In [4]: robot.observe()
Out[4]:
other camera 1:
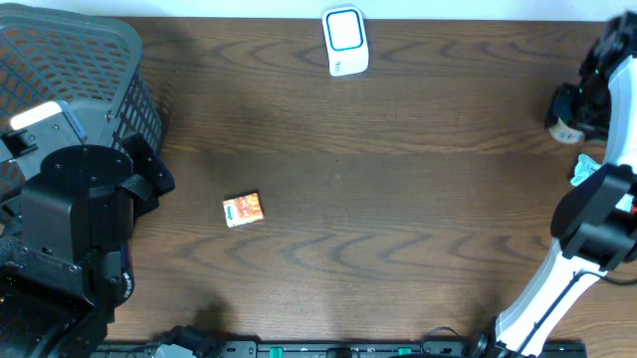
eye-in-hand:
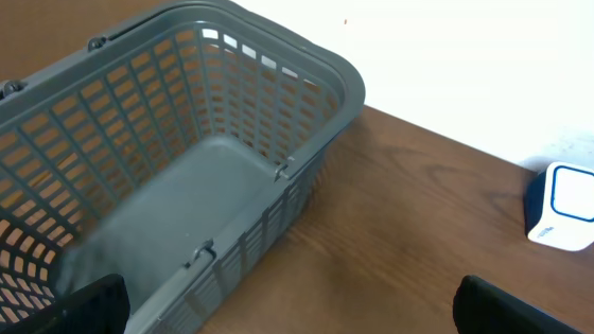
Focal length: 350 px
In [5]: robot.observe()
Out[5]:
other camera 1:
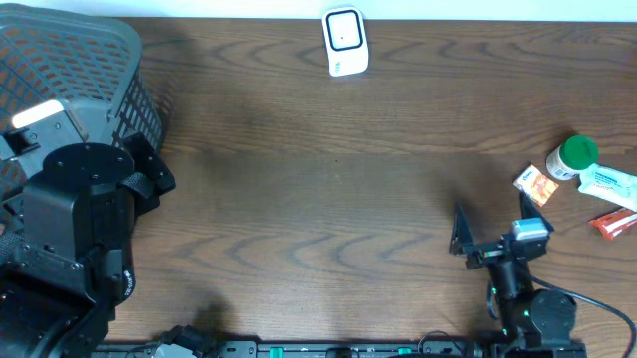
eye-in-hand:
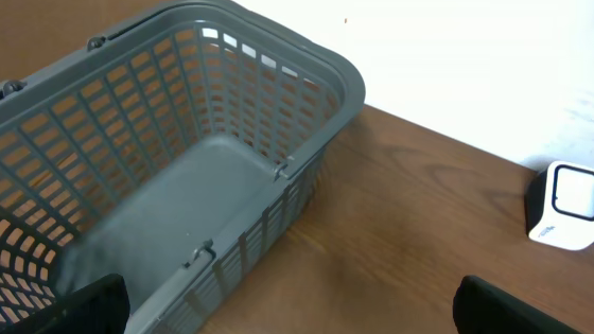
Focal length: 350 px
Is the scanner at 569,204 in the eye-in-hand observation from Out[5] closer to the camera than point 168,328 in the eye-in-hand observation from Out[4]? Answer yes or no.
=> no
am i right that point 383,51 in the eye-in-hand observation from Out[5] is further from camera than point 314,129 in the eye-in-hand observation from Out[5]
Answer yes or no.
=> yes
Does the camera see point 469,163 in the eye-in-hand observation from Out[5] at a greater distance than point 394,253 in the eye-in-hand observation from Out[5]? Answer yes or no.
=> yes
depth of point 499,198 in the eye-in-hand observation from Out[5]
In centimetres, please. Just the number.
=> 63.5
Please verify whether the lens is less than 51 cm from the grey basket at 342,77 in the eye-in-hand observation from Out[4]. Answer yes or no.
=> yes
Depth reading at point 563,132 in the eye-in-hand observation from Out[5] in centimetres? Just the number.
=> 60.0
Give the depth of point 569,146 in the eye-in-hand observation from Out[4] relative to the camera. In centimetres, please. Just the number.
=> 61.3
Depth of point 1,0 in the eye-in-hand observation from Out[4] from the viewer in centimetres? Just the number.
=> 44.9
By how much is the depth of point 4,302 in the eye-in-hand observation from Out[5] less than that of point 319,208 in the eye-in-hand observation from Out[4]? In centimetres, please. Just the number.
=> 26.5
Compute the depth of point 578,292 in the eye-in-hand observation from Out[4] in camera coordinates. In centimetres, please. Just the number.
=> 54.5
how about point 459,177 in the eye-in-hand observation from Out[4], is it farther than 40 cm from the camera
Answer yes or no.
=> yes
